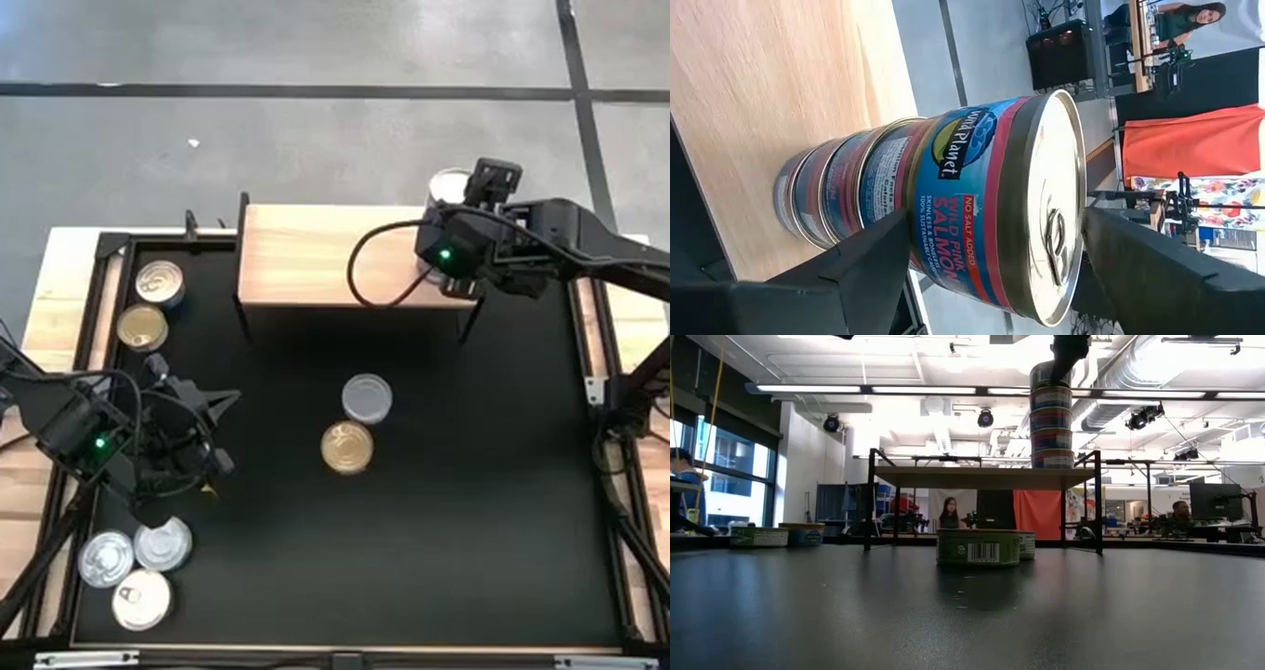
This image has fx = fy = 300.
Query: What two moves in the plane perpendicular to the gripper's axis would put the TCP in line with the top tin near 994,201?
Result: left 0.004 m, up 0.013 m
